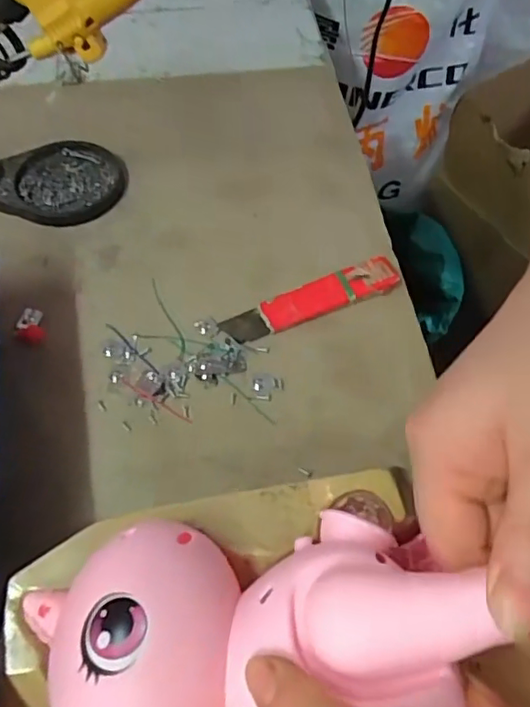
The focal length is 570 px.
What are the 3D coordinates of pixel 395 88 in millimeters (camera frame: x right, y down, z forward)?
(163, -335, 683)

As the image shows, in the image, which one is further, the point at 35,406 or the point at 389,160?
the point at 389,160

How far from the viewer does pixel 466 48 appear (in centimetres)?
71.6

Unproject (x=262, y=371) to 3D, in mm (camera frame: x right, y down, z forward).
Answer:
(-1, 9, 307)

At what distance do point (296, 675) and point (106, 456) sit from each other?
0.502ft

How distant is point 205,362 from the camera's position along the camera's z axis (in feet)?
1.01

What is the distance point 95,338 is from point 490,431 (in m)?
0.22

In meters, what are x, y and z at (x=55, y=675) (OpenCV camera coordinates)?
(-0.063, 0.096, 0.187)

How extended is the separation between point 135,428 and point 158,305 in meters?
0.07

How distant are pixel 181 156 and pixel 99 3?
129 millimetres

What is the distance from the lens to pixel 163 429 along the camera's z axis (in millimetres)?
292

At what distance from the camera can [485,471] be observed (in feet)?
0.57

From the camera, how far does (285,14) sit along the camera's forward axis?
48.2 cm

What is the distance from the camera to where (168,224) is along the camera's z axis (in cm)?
36.3

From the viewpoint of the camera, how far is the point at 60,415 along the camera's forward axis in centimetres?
29.4

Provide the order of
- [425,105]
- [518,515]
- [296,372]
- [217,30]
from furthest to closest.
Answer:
[425,105] > [217,30] > [296,372] > [518,515]

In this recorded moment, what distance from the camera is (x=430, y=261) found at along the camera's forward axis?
2.503 feet

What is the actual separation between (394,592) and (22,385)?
0.696 feet

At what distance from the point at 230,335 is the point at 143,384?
0.173 ft

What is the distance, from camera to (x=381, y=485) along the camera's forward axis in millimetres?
219

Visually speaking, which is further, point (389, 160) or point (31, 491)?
point (389, 160)

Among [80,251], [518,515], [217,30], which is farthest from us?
[217,30]

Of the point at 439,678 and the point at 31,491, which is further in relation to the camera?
the point at 31,491
